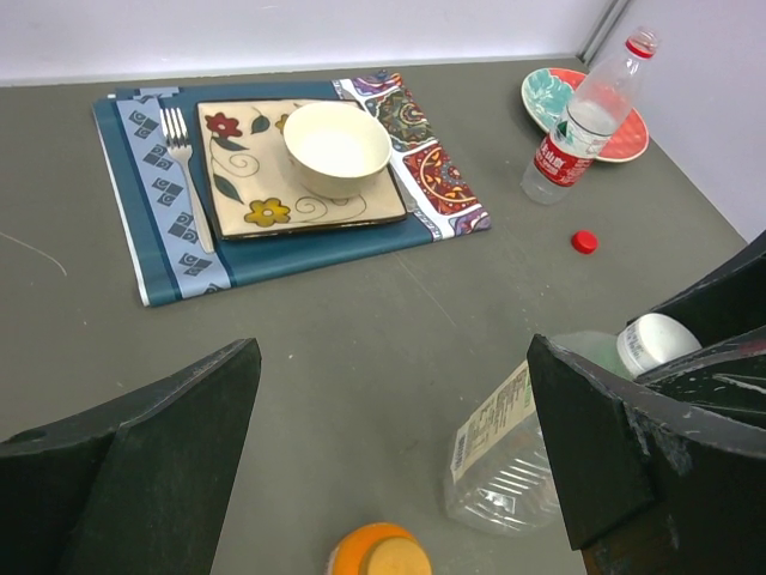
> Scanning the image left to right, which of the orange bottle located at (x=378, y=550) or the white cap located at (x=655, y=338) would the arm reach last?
the white cap
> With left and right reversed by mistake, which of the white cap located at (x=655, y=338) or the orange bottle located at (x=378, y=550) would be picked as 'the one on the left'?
the white cap
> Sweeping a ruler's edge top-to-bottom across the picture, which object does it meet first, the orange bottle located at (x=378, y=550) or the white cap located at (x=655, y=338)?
the white cap
